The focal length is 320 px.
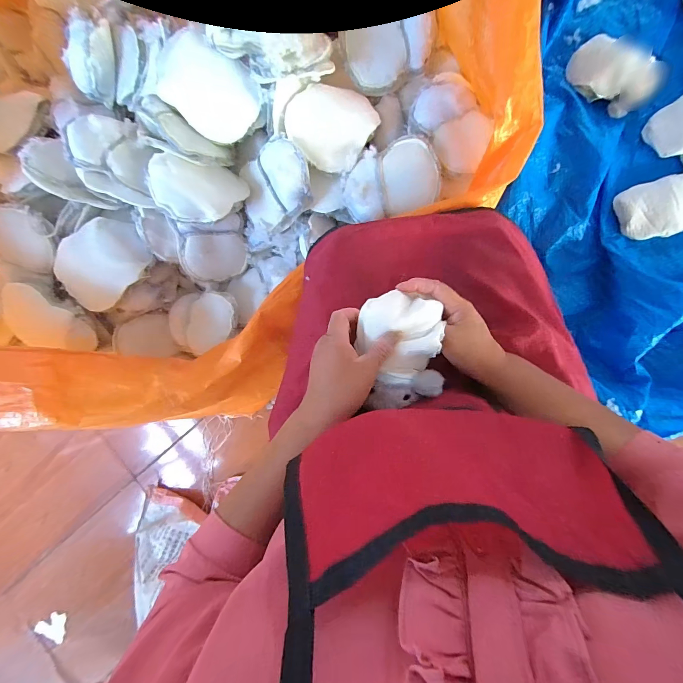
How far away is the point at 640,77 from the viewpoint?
67.1cm

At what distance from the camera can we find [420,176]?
0.575m

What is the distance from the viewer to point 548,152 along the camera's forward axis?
718mm

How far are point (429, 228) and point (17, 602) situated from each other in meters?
1.522

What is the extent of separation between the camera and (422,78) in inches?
24.66

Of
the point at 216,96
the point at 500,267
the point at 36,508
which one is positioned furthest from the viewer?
the point at 36,508

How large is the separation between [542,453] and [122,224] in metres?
0.747

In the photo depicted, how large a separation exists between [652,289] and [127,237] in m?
1.045

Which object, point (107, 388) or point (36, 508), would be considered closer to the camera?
point (107, 388)

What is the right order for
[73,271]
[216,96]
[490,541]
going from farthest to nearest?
[73,271] > [216,96] > [490,541]

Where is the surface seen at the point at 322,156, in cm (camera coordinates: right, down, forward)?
(-3.5, -34.2, 59.1)

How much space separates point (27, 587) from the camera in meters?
0.957

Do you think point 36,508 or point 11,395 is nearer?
point 11,395

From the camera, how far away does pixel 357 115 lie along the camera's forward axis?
0.581 meters

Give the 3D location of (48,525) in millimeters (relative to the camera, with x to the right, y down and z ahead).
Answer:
(-847, 533, 937)

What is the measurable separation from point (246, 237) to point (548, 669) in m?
0.726

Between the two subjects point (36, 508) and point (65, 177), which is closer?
point (65, 177)

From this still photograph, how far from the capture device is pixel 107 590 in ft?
3.227

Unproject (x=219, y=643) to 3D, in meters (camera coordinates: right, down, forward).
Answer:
(-0.069, 0.171, 0.183)

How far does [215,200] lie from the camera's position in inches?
22.16

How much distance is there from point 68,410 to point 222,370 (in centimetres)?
23.2

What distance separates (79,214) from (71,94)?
0.292 metres

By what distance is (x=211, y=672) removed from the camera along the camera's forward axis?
0.556 ft
